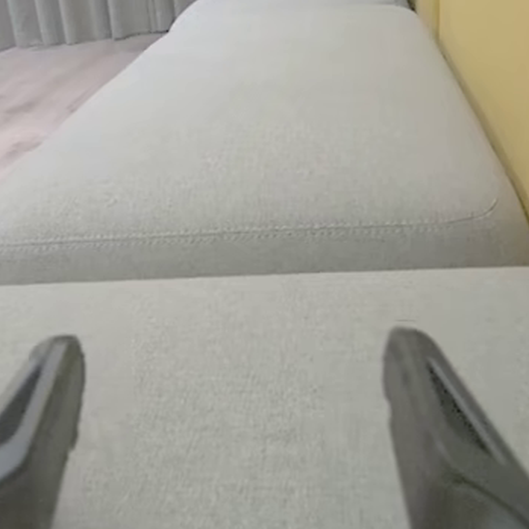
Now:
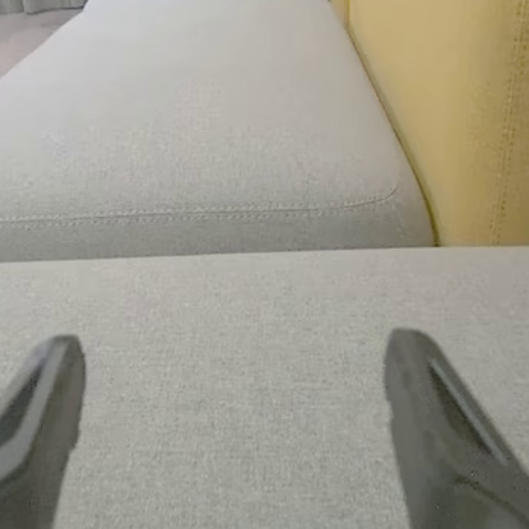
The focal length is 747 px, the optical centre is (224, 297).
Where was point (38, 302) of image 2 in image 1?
[119, 323]
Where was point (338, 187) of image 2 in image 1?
[433, 202]
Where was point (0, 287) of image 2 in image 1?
[83, 306]
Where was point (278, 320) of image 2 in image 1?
[372, 344]
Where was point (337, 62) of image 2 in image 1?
[428, 75]
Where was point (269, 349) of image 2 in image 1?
[363, 375]
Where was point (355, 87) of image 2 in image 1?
[448, 99]
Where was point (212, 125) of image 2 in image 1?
[299, 140]
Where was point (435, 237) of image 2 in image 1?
out of view
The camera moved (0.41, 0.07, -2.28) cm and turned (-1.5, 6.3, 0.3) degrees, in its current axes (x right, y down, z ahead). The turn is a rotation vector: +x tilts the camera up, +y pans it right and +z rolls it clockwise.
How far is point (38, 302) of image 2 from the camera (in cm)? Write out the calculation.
In image 1: (119, 323)
Lens distortion: small
Without the rotation = (119, 323) rotated by (1.5, -6.3, -0.3) degrees = (34, 305)
Disparity in x = 34 - 38 = -4 px, too small to triangulate
Depth by eye ≈ 45.5 cm
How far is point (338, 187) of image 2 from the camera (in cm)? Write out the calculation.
In image 1: (433, 202)
Lens distortion: small
Without the rotation = (433, 202) rotated by (1.5, -6.3, -0.3) degrees = (347, 184)
Disparity in x = 347 - 338 = 9 px, too small to triangulate
Depth by eye ≈ 68.7 cm
